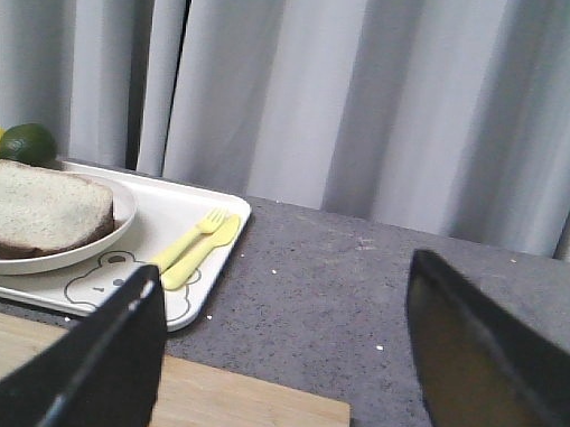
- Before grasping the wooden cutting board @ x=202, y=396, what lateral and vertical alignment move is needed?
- 5.9 cm left and 22.8 cm down, roughly.
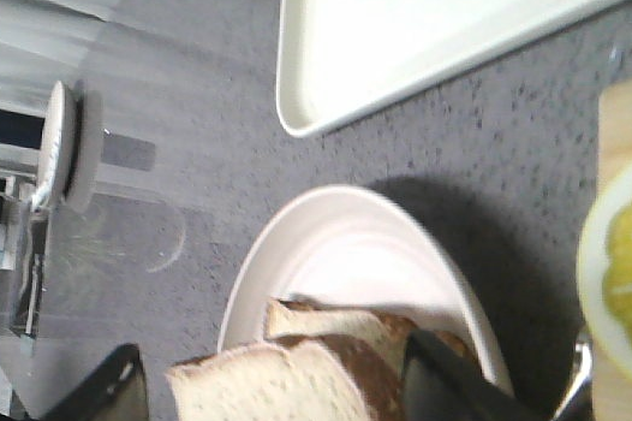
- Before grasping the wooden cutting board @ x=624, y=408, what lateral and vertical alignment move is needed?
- 8.0 cm right and 1.9 cm down, roughly.
